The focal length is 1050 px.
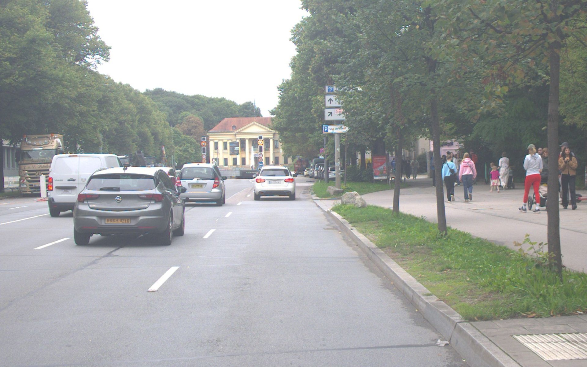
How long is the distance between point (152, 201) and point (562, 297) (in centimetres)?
1059

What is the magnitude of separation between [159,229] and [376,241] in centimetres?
383

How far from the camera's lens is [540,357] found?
7.05 meters

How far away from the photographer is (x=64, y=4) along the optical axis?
7607 centimetres

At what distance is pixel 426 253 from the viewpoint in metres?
14.9

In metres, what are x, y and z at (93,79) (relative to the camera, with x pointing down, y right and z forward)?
(-7.32, -14.50, 76.64)

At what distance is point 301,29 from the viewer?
226ft

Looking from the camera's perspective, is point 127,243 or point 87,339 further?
point 127,243

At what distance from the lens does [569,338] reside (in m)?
7.86

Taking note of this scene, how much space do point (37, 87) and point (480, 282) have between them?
57.1 meters

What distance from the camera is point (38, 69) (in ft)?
199

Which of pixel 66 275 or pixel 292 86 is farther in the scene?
pixel 292 86

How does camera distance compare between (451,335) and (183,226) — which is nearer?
(451,335)

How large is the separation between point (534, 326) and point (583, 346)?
90 cm

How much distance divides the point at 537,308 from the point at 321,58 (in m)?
54.6

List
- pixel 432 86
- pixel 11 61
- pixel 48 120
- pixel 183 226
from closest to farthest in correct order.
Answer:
pixel 432 86 < pixel 183 226 < pixel 11 61 < pixel 48 120

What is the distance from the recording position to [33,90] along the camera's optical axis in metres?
65.0

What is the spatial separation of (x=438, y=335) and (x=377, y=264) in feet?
20.5

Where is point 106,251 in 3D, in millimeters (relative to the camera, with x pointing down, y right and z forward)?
(1180, -3066, 17345)

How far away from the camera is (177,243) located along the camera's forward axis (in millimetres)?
18878

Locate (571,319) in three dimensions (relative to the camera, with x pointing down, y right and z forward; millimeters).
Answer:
(1146, 2316, 8673)

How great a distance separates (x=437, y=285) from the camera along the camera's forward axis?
1143cm

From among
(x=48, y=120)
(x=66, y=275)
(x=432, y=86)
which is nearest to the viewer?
(x=66, y=275)
